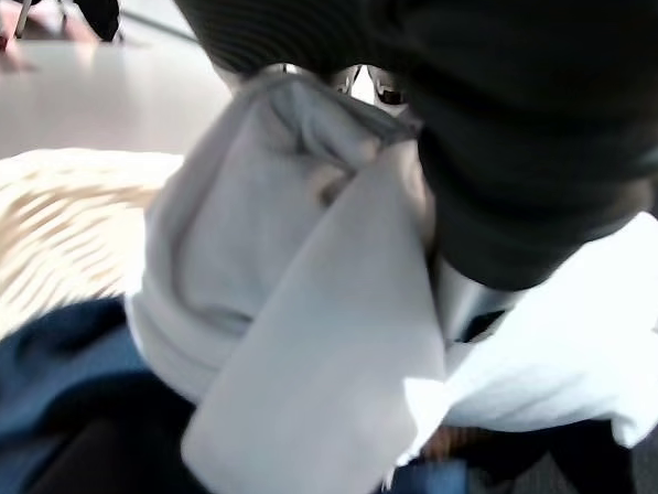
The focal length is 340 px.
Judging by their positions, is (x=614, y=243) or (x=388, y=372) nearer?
(x=388, y=372)

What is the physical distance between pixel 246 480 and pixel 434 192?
80mm

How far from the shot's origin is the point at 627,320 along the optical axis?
0.372 feet

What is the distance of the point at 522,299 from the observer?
0.08 meters

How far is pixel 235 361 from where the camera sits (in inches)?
3.26

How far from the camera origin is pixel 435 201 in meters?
0.07

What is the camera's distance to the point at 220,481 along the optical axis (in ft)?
0.27

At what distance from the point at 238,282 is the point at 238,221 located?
0.050 feet

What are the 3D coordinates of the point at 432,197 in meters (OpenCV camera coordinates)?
(0.023, -0.011, 0.077)

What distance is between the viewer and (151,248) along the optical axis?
0.293 feet

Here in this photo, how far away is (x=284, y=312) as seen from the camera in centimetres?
8.2

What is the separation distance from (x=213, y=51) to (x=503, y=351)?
11.0 cm

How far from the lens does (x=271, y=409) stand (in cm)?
8.1

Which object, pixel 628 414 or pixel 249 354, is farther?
pixel 628 414

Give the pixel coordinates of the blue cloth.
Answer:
[62,384]

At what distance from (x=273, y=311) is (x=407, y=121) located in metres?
0.06

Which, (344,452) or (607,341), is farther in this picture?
(607,341)

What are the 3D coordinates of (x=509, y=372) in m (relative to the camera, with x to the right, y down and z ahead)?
(0.056, 0.039, 0.103)

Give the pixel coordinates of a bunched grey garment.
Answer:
(294,305)
